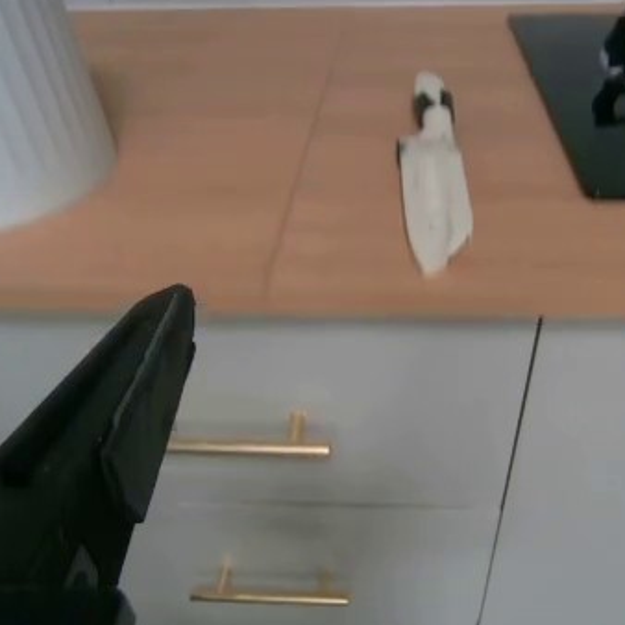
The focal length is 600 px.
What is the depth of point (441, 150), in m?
0.411
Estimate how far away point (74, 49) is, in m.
0.376
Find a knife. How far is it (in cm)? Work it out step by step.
Location: (435, 172)
Edges: (399, 178), (463, 168)
Span in the image = sqrt((463 - 399)**2 + (178 - 168)**2) = 65 px
Real span ~ 4.3 cm
Distance from the camera = focal length * real span / span in the image = 600 * 4.3 / 65 = 39.7 cm
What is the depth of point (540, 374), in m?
0.379
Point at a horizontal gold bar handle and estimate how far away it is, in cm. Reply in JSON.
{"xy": [248, 446], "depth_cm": 40.8}
